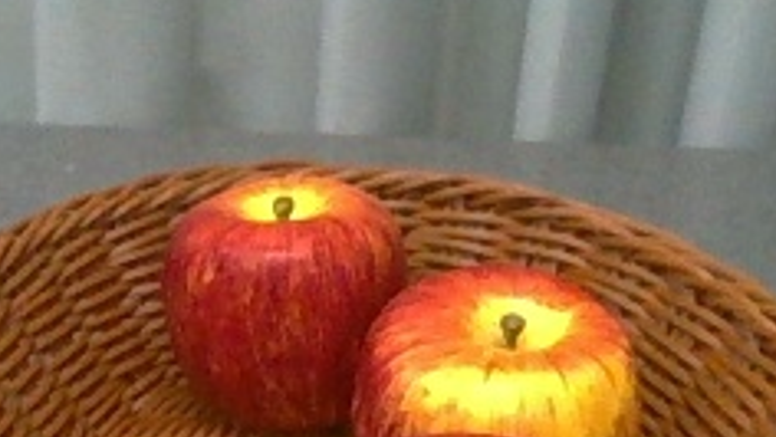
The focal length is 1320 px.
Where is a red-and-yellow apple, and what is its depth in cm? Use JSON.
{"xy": [287, 264], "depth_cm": 34.5}
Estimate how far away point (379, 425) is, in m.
0.32
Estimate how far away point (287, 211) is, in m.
0.36
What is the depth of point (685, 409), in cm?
35.3
